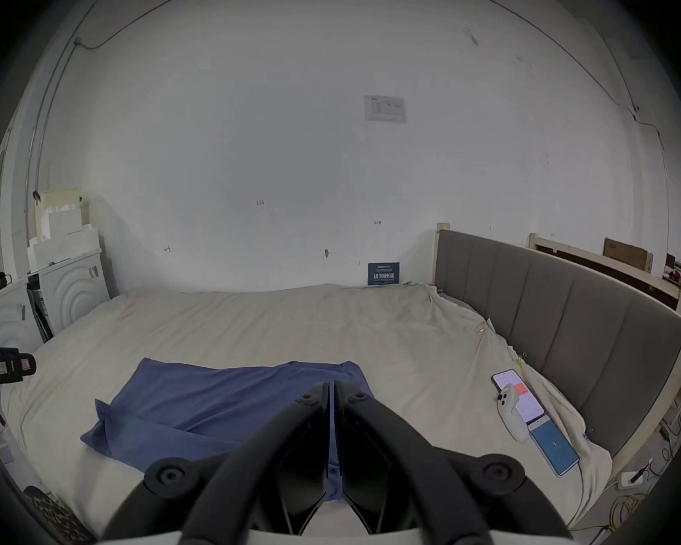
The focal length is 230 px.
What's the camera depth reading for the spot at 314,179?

About 42.9 inches

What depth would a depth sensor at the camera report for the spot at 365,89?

About 38.0 inches

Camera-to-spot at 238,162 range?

About 40.7 inches

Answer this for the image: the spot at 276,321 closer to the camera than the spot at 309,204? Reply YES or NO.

YES

